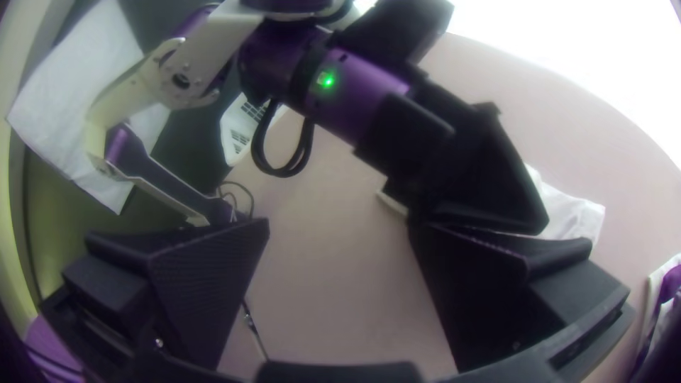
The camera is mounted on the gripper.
<question>Can you tell how far the spot at (257, 312) is from the camera? Report lengths in millimeters. Number only.</question>
<answer>405</answer>
<question>Depth reading at the spot at (336, 274)? Report lengths in millimeters. Number only.</question>
<answer>365</answer>
<question>depth of the spot at (499, 143)
Report lengths in millimeters. Number only.</question>
<answer>88</answer>
<question>At what distance from the camera does the spot at (217, 46) appear? Report lengths in millimeters. Number only.</question>
<answer>138</answer>
